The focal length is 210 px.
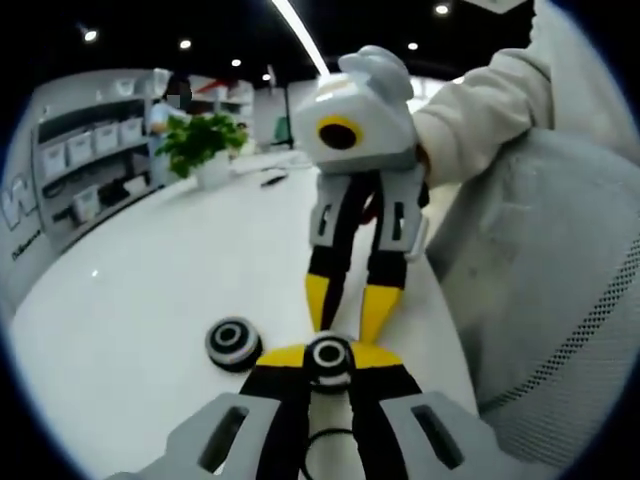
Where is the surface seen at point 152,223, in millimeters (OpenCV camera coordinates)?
(-465, -61, 431)

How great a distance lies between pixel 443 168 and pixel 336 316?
0.17m

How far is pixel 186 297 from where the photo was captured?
0.19m

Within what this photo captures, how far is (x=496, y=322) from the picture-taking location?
13.2 centimetres

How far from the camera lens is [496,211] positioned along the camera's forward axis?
169 mm

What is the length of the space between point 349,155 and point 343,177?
0.03m

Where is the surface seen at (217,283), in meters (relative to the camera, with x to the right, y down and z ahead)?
(-0.121, 0.042, 0.214)

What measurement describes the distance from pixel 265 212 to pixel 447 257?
32.1cm

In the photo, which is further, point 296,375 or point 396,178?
point 396,178

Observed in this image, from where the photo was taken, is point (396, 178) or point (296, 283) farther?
point (296, 283)

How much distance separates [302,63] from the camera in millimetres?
3544

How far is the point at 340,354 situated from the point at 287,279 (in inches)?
4.50

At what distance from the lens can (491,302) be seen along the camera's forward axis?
14.8cm

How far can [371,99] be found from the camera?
94 millimetres

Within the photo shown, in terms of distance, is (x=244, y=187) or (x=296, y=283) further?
(x=244, y=187)

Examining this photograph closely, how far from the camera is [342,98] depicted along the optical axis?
95 mm

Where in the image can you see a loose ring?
(329,433)

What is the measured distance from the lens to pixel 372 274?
131mm
